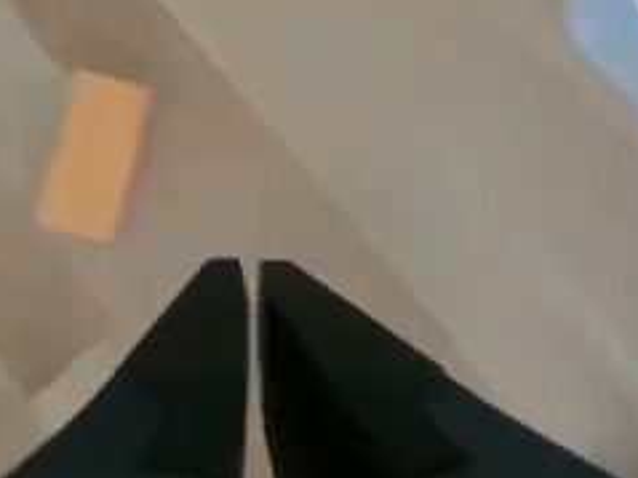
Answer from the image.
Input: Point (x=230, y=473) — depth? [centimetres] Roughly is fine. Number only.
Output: 6
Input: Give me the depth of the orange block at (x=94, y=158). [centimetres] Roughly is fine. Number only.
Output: 32
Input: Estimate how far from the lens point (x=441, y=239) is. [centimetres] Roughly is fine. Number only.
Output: 34
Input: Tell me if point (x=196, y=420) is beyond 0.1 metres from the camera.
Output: No
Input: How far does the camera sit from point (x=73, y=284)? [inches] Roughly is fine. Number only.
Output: 13
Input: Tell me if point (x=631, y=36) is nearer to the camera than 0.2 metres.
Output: No
